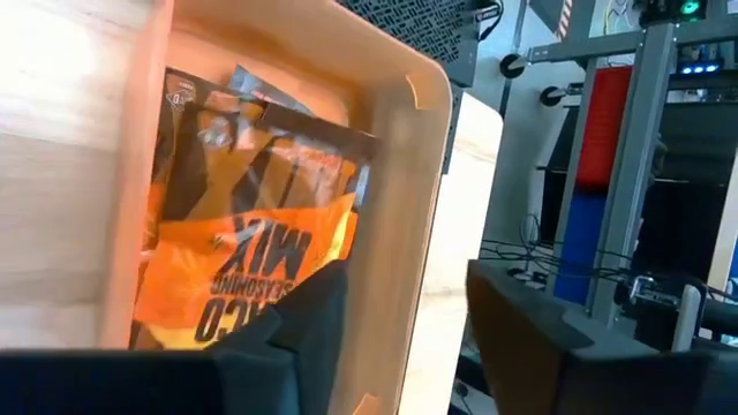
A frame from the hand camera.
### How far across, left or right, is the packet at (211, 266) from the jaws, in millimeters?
Just about 65 mm left.

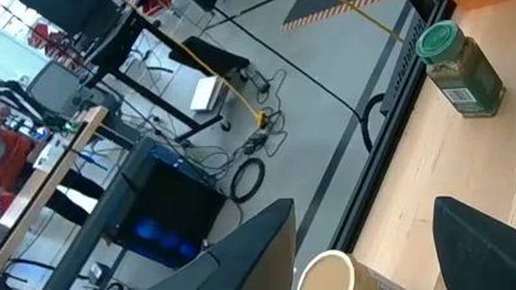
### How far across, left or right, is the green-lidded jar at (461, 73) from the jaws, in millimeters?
Just about 123 mm right.

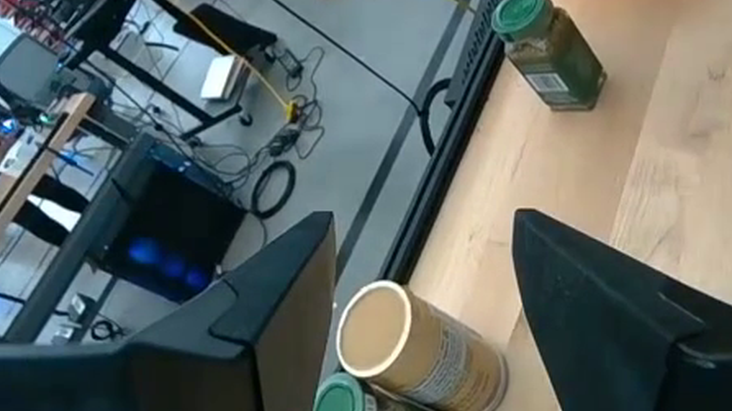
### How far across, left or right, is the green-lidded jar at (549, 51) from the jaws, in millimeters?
Just about 123 mm right.

